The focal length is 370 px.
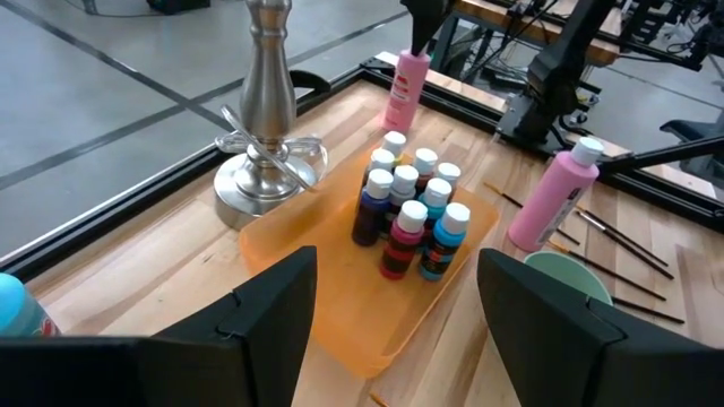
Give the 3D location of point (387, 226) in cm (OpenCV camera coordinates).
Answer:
(2.8, 2.4, 44.8)

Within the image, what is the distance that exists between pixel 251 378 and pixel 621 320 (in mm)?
66

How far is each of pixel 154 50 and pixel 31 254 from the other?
2.738m

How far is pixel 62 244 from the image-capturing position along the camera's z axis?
0.368 m

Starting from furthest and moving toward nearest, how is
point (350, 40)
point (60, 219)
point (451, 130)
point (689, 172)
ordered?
point (350, 40) > point (689, 172) > point (60, 219) > point (451, 130)

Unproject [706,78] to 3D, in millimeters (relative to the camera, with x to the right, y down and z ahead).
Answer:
(3501, -1313, 3715)

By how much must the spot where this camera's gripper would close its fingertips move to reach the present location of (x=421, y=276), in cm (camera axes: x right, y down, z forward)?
(5.8, 6.4, 32.7)

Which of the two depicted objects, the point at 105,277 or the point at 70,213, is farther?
the point at 70,213

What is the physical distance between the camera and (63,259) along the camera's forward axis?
370mm

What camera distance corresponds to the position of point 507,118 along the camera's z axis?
72.8 centimetres

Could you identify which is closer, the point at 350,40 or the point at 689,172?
the point at 689,172

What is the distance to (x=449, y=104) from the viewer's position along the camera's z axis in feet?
2.467

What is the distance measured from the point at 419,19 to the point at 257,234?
1.211 ft

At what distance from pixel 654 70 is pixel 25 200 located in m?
5.283

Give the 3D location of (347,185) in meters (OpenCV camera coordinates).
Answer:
(-0.022, -0.028, 0.487)

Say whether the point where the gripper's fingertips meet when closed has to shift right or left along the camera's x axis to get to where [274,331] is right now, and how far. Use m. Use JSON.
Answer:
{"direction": "left", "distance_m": 0.028}

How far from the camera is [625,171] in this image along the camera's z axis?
0.645 meters

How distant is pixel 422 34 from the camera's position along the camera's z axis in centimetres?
52.9

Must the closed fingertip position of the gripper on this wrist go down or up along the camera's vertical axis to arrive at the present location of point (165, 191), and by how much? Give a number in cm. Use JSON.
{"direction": "up", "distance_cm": 3.8}

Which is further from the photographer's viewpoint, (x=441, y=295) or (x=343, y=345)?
(x=441, y=295)

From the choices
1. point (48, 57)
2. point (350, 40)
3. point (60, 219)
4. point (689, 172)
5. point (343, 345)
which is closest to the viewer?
point (343, 345)

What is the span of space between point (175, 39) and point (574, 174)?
3099mm

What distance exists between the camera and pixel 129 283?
14.37 inches

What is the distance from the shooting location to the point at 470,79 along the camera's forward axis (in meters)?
2.510

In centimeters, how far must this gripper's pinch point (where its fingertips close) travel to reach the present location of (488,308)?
2.7

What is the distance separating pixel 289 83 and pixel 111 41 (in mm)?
2924

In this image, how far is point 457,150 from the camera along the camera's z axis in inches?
25.86
